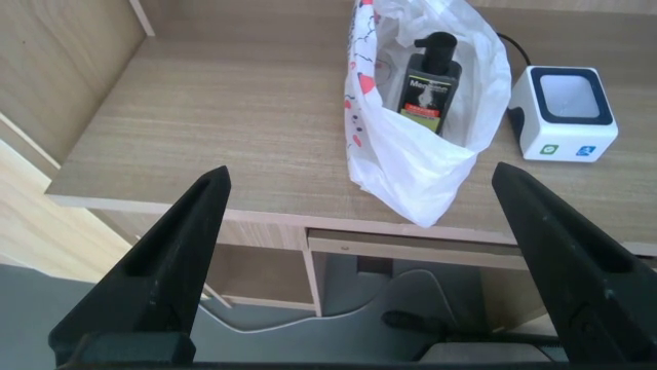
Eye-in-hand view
Need depth of the scanner from the camera. Answer in mm.
416mm
Could you work out the distance between the surface at [569, 253] and the surface at [187, 318] (mm)?
102mm
Quick one: the surface at [261, 81] nearer the lens than the bag?
No
